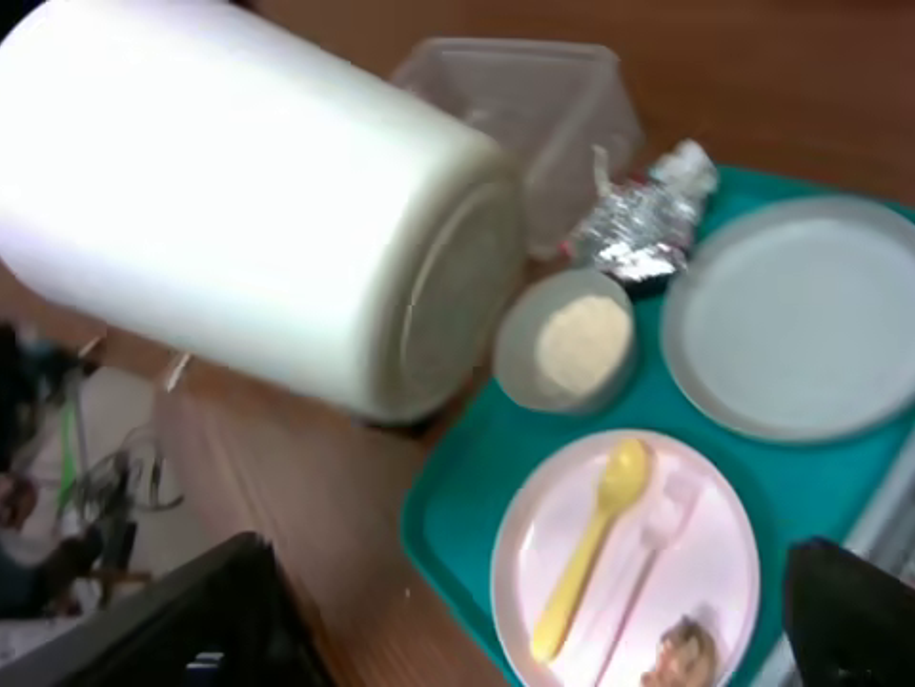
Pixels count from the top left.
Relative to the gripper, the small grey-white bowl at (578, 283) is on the right.
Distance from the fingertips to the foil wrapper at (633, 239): 41.6 cm.
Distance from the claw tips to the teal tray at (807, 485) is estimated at 33.8 cm.
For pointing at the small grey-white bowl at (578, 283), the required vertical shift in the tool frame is down.
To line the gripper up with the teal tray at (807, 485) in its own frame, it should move 17.1 cm right and 16.8 cm down.
